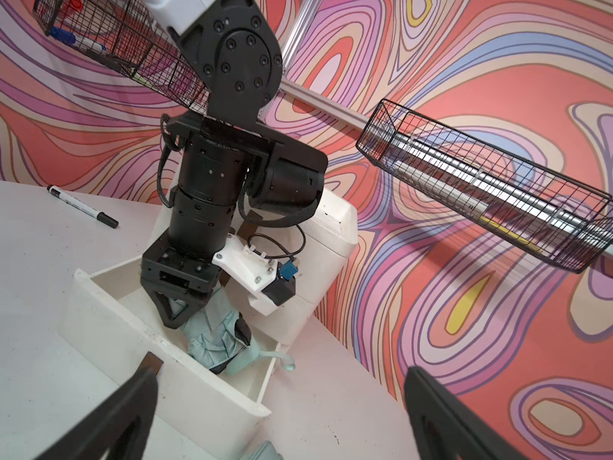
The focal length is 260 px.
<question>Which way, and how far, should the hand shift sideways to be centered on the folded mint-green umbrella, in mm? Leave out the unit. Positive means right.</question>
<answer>-91</answer>
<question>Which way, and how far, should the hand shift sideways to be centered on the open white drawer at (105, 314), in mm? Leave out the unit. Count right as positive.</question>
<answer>-197</answer>
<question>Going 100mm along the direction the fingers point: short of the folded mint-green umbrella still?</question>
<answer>yes</answer>
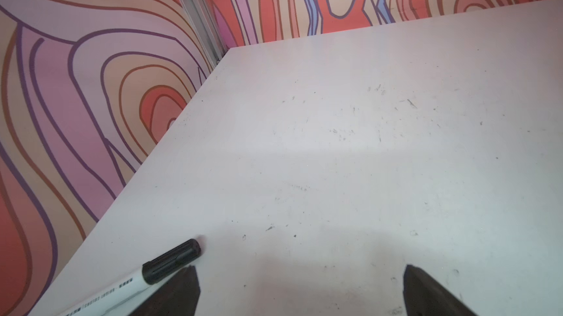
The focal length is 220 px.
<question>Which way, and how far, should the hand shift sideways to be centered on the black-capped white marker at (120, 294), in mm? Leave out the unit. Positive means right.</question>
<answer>-127</answer>
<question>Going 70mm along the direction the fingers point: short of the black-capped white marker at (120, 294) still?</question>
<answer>no</answer>
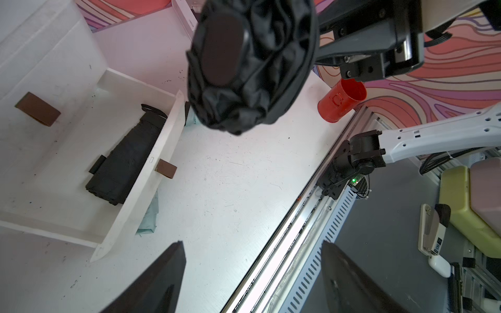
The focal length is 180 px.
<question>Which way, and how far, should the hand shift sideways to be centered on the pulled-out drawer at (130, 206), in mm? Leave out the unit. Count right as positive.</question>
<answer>-168</answer>
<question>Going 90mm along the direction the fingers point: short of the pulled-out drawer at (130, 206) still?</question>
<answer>yes</answer>
